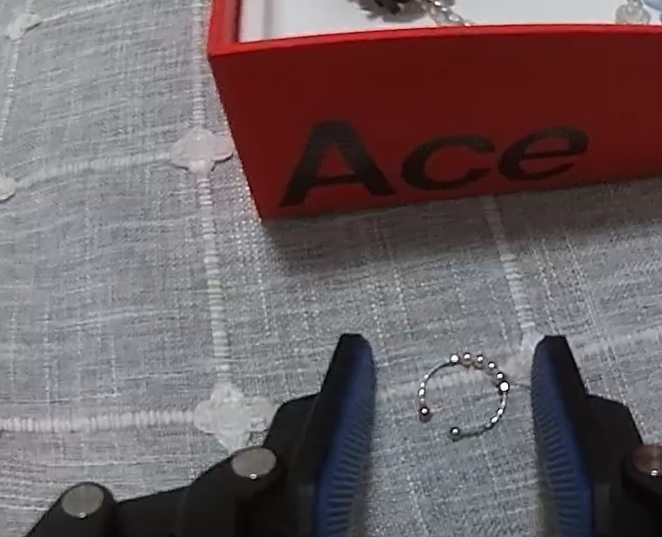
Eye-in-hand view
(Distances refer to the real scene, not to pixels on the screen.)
The distance separating the spot at pixel (571, 101) and the spot at pixel (519, 19) is roughly 27 millimeters.
The spot at pixel (416, 365) is at a depth of 126 millimeters.
Looking through the camera, the spot at pixel (571, 101) is about 107 millimeters away.
The real-world distance between the spot at pixel (432, 399) and the spot at pixel (611, 60) is approximately 80 millimeters.
In this image, the depth of the spot at pixel (519, 19) is roughly 118 millimeters.
The camera is separated from the spot at pixel (432, 399) by 123 millimeters.
